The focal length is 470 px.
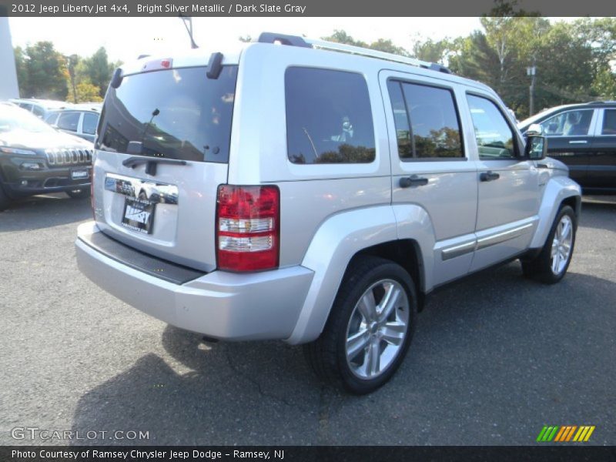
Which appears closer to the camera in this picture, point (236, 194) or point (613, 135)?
point (236, 194)

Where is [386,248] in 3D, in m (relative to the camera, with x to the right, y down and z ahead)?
(0.50, 0.11, 2.98)

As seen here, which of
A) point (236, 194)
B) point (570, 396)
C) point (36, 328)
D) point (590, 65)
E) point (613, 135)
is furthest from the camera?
point (590, 65)

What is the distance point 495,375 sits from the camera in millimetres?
3012

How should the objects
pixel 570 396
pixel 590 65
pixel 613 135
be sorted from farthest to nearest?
1. pixel 590 65
2. pixel 613 135
3. pixel 570 396

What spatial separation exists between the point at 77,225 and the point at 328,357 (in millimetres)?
5544

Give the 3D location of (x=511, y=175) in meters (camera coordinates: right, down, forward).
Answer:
(1.67, -0.46, 3.86)

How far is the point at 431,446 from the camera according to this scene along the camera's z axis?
2.37m

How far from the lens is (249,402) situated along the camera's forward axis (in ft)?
8.81

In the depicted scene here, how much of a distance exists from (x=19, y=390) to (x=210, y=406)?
1.14 m

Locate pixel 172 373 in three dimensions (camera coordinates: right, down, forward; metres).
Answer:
(-0.86, 0.89, 2.97)

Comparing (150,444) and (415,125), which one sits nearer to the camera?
(150,444)

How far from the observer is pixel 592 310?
160 inches

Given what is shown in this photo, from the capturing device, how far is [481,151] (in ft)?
11.9

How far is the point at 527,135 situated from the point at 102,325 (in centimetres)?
393

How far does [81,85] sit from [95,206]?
170ft

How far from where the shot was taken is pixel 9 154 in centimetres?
711

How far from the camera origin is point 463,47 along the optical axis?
52.0 metres

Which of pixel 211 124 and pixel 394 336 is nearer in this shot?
pixel 211 124

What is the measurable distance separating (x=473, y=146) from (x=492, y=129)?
45 centimetres

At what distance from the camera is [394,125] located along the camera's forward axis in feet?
9.44

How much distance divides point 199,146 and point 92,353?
1.76 m

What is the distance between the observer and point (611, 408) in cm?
269
